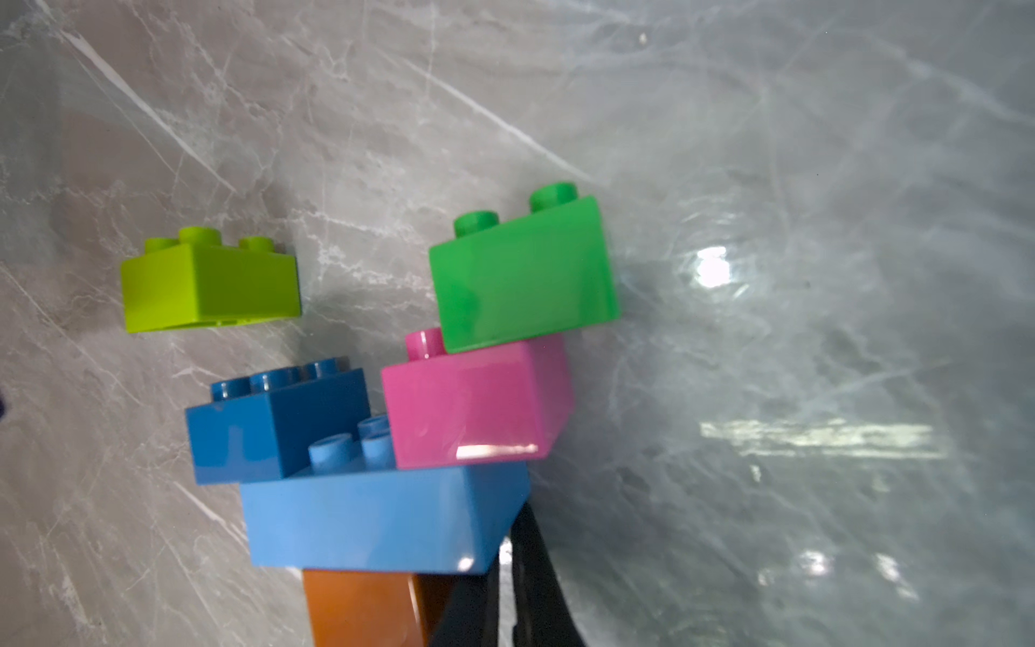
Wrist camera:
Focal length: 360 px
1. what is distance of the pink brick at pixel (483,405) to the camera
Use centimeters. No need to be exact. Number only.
7
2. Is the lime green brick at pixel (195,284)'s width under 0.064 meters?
yes
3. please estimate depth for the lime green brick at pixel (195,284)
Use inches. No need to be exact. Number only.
4
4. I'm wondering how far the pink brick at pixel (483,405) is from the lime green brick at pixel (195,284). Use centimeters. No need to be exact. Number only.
9
